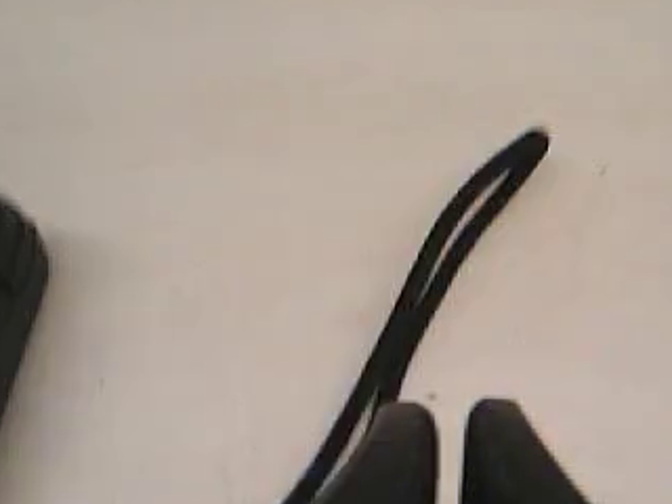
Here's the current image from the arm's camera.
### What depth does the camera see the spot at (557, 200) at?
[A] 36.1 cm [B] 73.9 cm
A

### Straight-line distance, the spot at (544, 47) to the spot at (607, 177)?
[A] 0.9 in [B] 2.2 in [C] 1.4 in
B

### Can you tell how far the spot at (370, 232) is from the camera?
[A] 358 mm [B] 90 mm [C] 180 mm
A

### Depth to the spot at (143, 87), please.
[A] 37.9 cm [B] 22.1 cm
A

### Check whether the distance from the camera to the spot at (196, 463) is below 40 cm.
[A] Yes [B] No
A

